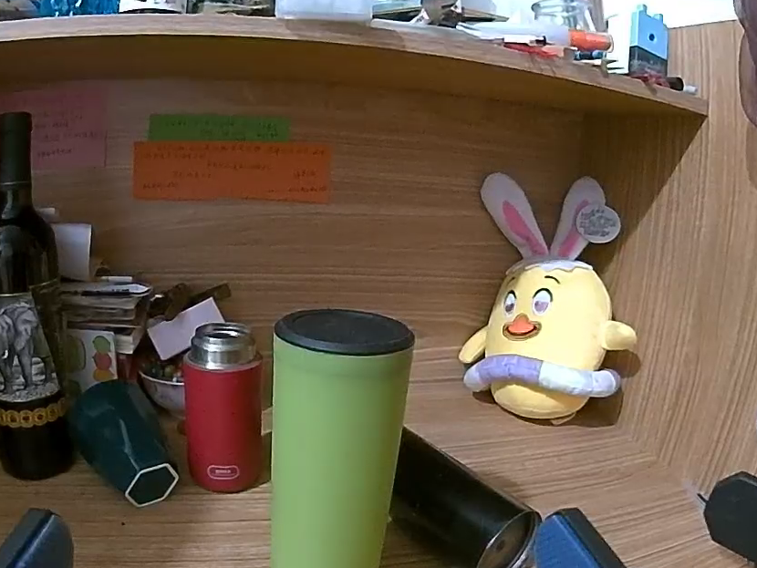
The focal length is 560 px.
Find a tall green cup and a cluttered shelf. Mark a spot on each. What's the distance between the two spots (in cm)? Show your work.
Tall green cup: at (331, 478), depth: about 25.5 cm
Cluttered shelf: at (306, 31), depth: about 33.0 cm
Gap across the image: about 27.4 cm
Depth gap = 33.0 - 25.5 = 7.5 cm
Total distance = sqrt(gap across the image^2 + depth gap^2) = sqrt(27.4^2 + 7.5^2) = 28.4 cm
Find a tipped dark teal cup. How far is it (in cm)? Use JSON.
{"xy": [129, 441], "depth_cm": 40.2}
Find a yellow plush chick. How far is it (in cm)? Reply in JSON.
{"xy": [548, 350], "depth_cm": 53.1}
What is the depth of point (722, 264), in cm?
40.7
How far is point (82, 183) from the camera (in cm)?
53.7
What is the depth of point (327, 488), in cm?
25.7
